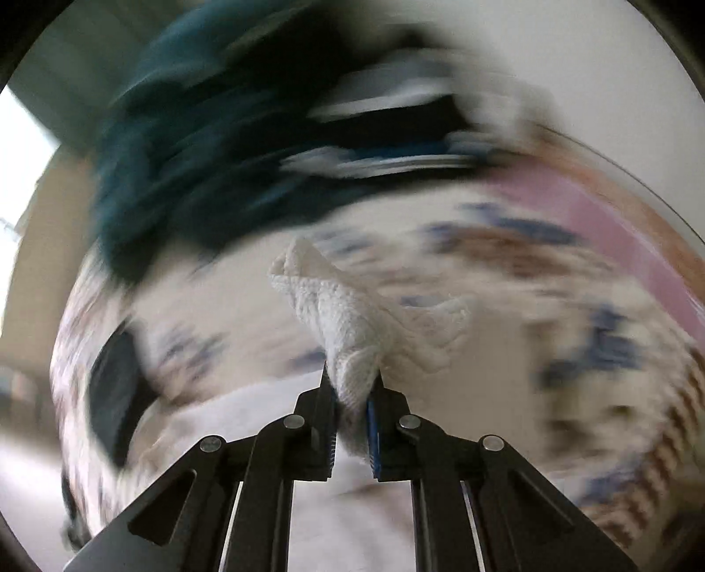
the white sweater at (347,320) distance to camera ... 5 inches
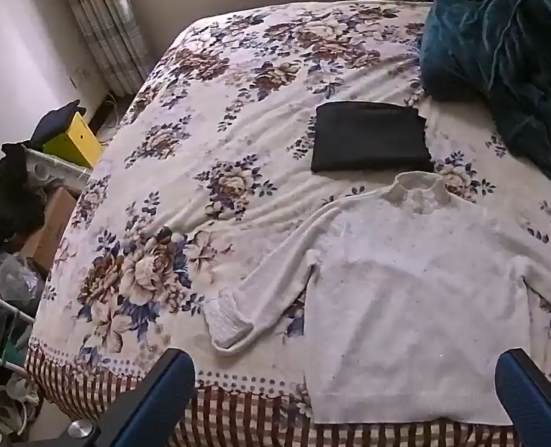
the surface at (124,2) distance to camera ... 65 inches
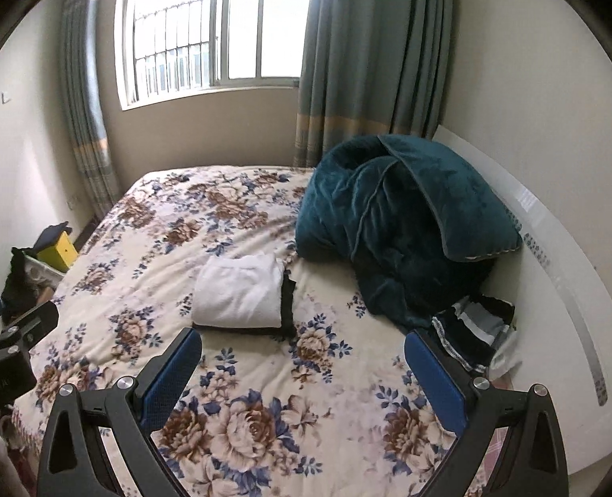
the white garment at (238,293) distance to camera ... 30 inches
